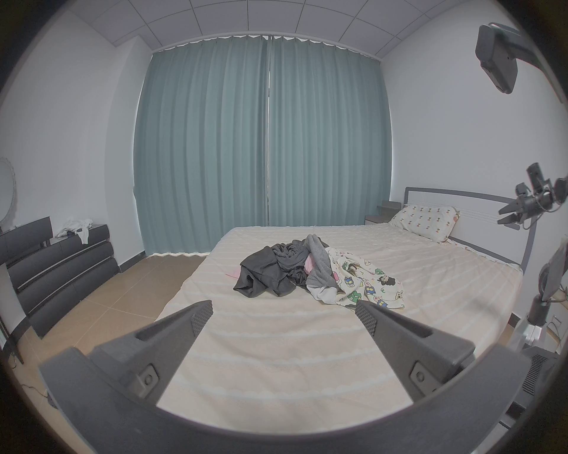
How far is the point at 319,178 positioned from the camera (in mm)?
1665

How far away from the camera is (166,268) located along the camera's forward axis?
1.373 m

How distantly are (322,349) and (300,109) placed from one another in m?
1.962

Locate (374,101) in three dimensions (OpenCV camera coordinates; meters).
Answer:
(1.221, -1.684, 1.494)

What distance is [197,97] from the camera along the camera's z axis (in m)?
1.251

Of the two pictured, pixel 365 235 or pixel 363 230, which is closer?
pixel 365 235

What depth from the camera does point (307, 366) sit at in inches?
9.65

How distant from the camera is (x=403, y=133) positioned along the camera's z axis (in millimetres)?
1423

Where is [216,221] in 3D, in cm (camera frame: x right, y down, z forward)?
(-74.0, -6.3, 162.9)

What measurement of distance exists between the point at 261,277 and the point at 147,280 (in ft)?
4.648

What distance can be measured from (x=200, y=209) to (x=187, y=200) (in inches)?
7.02

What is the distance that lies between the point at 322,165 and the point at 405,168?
1.069m

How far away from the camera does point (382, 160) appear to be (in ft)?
5.672

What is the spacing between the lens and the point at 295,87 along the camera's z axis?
1.367 meters

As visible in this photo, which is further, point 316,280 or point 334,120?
point 334,120

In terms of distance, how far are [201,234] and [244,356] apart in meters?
1.647

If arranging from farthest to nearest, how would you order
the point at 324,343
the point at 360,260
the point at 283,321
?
the point at 360,260 > the point at 283,321 > the point at 324,343

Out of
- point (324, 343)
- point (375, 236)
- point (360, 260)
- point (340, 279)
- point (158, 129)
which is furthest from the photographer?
point (158, 129)

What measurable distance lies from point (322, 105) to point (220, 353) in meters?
2.150

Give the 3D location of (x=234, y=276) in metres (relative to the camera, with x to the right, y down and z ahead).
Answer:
(-0.202, 0.206, 0.608)

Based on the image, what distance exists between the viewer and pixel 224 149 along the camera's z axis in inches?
57.04

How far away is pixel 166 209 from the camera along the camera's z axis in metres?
1.517

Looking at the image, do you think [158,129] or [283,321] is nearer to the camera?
[283,321]
